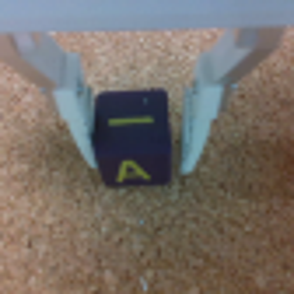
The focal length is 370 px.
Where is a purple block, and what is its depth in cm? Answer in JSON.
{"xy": [131, 141], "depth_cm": 16.2}
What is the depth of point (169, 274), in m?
0.168
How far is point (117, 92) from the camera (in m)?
0.175
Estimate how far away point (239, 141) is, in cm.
20.2
